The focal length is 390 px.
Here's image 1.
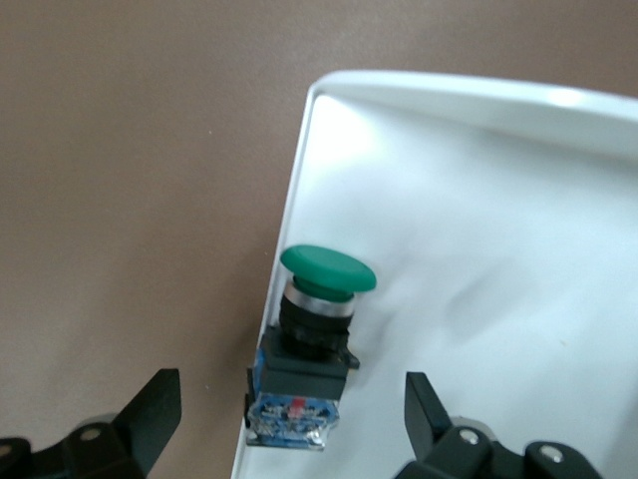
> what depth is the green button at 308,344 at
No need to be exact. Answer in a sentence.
Seen from the camera, the green button at 308,344 lies at a depth of 6in.
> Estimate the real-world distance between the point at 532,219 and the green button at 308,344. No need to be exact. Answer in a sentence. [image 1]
A string stretched from the point at 532,219 to the green button at 308,344 would measure 4in.
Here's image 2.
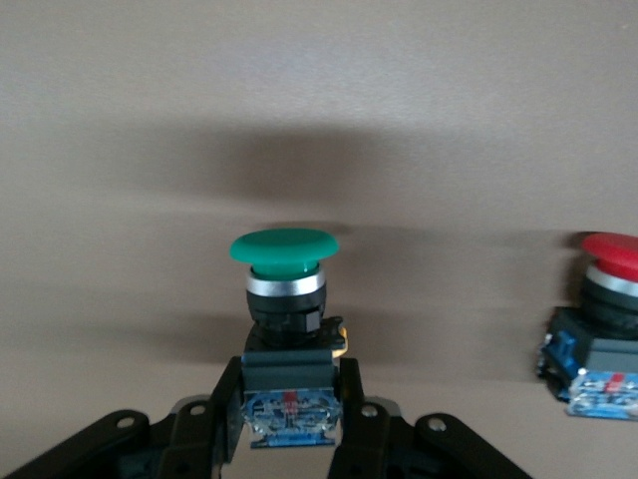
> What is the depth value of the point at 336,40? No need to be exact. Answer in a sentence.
From the lens, the point at 336,40 is about 6in away.
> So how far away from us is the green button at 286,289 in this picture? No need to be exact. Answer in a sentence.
The green button at 286,289 sits 5in from the camera.
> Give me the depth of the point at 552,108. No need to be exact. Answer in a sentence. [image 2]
The camera's distance to the point at 552,108 comes out to 6in.
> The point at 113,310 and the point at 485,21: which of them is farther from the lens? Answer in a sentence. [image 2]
Out of the point at 113,310 and the point at 485,21, the one further from the camera is the point at 113,310.
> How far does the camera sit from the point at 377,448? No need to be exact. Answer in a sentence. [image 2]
The scene depth at the point at 377,448 is 4in.
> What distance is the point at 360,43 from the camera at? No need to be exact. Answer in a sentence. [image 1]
Looking through the camera, the point at 360,43 is about 9in away.
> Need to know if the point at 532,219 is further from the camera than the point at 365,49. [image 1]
Nope
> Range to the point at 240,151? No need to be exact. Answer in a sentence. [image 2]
The estimated depth of the point at 240,151 from the camera is 7in.
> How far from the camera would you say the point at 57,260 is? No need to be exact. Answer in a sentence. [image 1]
The z-distance from the camera to the point at 57,260 is 10in.
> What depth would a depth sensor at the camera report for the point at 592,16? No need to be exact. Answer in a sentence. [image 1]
The camera is separated from the point at 592,16 by 8in.
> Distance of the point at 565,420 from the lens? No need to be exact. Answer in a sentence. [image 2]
Seen from the camera, the point at 565,420 lies at a depth of 8in.
